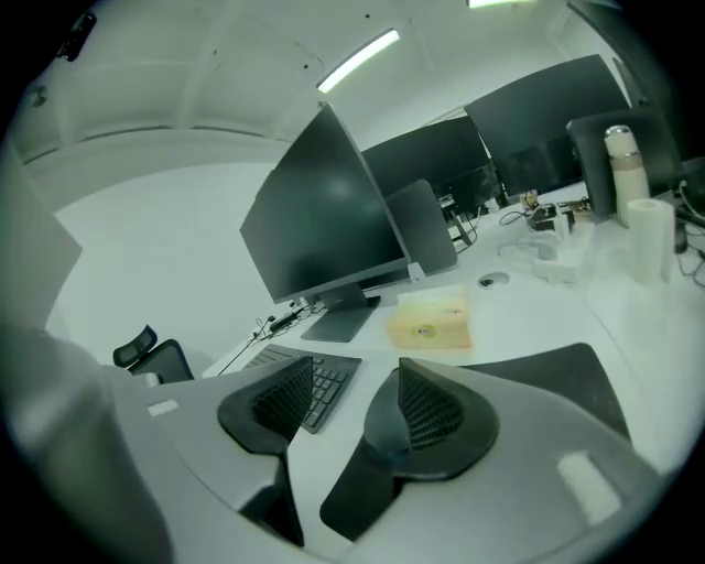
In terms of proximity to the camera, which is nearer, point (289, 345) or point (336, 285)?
point (336, 285)

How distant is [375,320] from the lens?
383 millimetres

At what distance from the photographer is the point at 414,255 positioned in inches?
17.01

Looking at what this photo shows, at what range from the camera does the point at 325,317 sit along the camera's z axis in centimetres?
52.0

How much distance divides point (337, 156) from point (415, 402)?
0.322 m

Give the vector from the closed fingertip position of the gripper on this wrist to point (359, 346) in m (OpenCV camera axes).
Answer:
(0.018, 0.076, 0.209)

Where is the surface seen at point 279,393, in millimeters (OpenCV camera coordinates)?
(-33, 50, 62)

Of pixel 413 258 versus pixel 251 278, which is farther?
pixel 251 278

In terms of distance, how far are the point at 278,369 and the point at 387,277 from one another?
0.470 metres

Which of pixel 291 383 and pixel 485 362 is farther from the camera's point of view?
pixel 485 362

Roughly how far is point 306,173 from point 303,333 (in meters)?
0.427

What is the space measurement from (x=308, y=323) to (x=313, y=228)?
1.215 ft

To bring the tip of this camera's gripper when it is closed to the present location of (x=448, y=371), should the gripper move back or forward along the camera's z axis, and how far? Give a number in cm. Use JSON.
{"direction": "back", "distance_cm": 4.3}

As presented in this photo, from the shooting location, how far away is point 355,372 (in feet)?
0.825

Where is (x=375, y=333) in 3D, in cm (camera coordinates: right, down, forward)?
(4.3, 10.8, 33.4)

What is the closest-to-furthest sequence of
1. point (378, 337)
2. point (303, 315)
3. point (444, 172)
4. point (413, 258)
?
1. point (378, 337)
2. point (413, 258)
3. point (444, 172)
4. point (303, 315)

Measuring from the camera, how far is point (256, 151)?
193.8 centimetres

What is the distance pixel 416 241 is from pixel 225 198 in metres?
2.070

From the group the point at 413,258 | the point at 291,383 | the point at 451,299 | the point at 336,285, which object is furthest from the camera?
the point at 413,258

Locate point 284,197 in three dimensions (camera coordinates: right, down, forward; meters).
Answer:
(-0.158, -0.191, 0.338)

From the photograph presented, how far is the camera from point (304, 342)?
448 millimetres

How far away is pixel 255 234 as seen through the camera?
1.566ft

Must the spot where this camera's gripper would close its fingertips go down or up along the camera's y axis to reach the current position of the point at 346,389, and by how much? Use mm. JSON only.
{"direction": "down", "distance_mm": 112}

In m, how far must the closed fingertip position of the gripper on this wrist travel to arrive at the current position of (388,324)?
0.154

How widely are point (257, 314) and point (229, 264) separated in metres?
0.546

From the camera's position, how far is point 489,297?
0.797 feet

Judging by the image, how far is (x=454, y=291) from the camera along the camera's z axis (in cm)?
23.2
